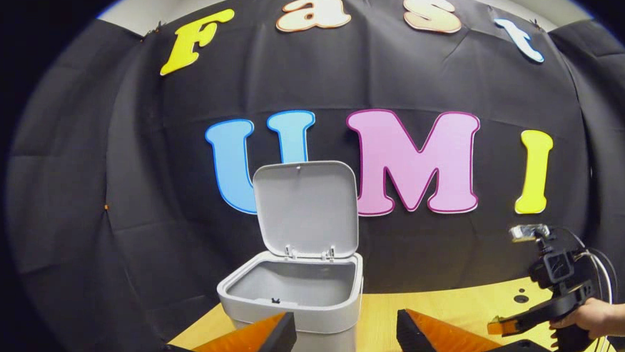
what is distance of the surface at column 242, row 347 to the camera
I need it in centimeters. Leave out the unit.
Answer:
7.9
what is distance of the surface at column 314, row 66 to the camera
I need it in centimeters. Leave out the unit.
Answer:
57.3
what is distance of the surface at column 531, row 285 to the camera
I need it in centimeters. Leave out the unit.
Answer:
43.0
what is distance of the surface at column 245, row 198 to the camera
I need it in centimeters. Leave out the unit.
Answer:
65.4
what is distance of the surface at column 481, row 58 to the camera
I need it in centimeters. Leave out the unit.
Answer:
44.8
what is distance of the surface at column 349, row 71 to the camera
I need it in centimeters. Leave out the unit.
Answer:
55.3
